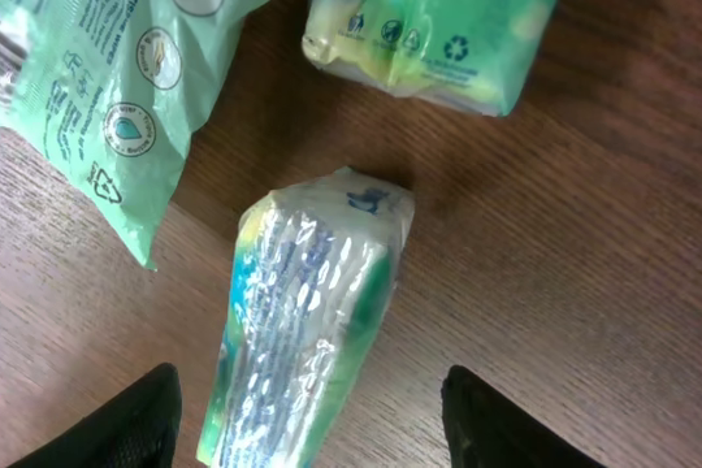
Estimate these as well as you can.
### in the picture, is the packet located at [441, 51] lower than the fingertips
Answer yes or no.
No.

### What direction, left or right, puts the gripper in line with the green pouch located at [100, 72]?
Left.

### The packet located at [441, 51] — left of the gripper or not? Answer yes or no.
No.

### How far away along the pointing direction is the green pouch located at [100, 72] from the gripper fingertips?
0.043 m.

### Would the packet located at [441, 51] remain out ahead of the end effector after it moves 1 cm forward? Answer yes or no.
Yes.

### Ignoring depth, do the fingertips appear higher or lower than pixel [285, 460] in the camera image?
Higher.

